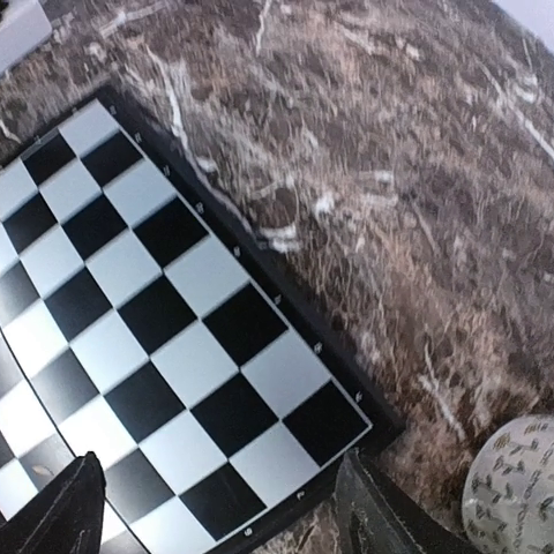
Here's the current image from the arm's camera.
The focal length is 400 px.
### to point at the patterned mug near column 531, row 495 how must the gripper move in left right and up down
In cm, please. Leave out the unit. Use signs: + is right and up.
(+13.1, -4.4)

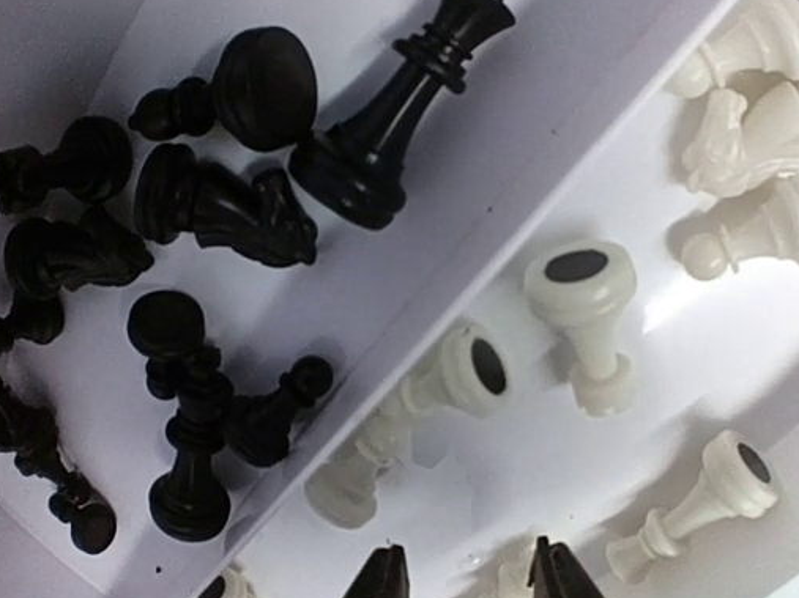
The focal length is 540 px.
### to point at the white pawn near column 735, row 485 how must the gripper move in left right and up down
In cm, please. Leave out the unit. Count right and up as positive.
(+4.9, +1.7)

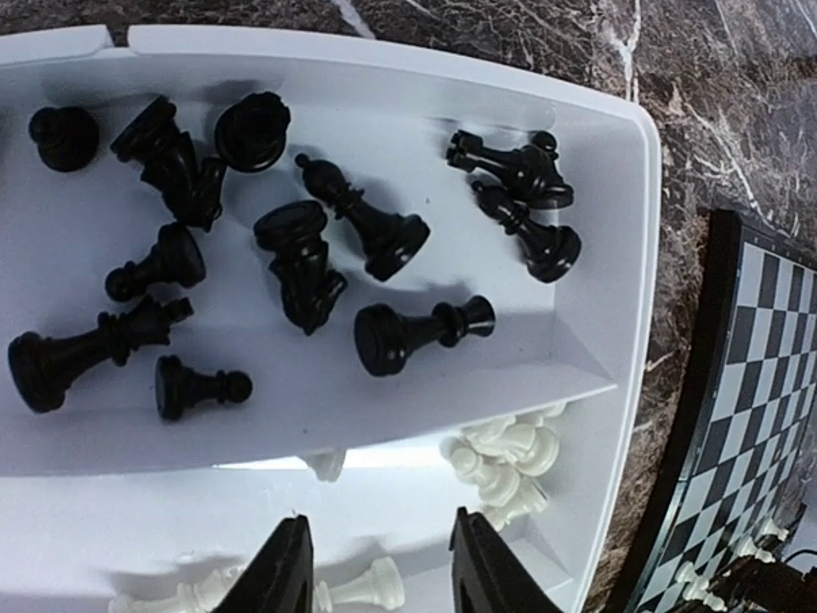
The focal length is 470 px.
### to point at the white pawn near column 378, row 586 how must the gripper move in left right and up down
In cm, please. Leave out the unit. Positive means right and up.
(+0.0, -5.6)

